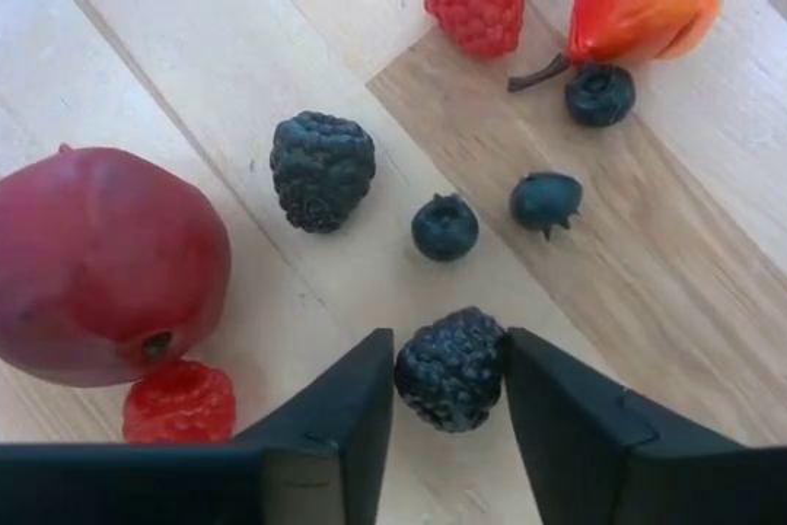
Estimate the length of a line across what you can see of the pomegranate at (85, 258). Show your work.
Real size ≈ 4.2 cm
Edges: (32, 163), (147, 370)
Size in pixels = √((147 - 32)² + (370 - 163)²) = 237 px
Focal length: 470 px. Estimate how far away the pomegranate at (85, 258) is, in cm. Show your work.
Depth = focal length × real size / size in pixels = 470 × 4.2 / 237 = 8.3 cm
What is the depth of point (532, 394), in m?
0.086
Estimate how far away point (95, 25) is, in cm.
12.3
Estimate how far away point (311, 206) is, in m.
0.104
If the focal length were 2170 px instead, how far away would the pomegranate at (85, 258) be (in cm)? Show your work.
Depth = focal length × real size / size in pixels = 2170 × 4.2 / 237 = 38.5 cm
